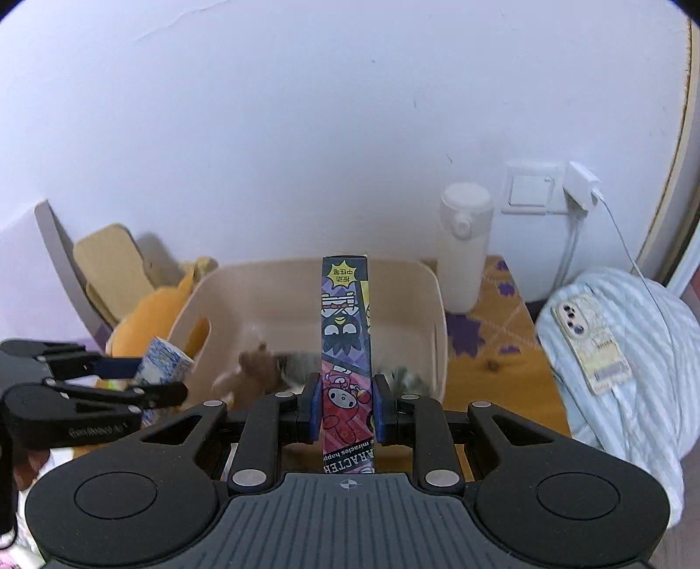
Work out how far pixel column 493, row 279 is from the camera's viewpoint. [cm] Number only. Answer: 43
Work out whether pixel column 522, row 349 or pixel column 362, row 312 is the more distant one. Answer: pixel column 522, row 349
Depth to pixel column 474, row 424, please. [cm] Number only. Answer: 7
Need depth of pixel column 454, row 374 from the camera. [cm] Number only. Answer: 35
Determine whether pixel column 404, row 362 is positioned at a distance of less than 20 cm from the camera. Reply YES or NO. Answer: NO.
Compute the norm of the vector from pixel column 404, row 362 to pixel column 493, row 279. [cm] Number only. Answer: 19
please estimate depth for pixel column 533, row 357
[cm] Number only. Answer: 34
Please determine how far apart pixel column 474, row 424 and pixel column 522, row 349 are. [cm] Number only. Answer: 34
